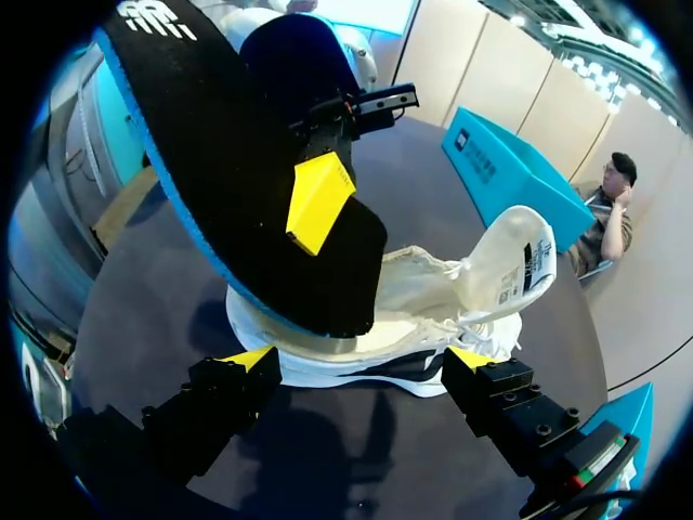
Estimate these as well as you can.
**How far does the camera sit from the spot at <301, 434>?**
154mm

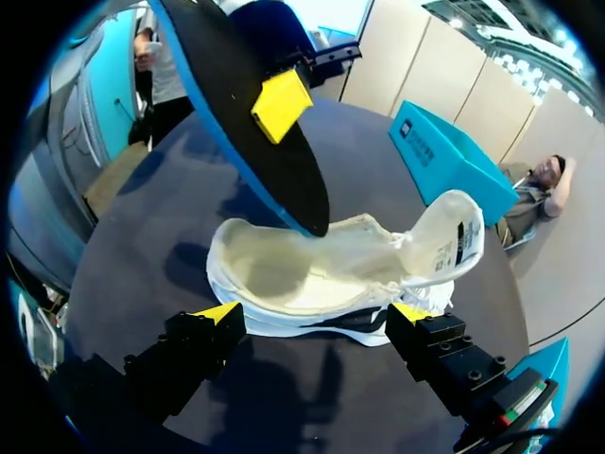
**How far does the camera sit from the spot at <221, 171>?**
316mm

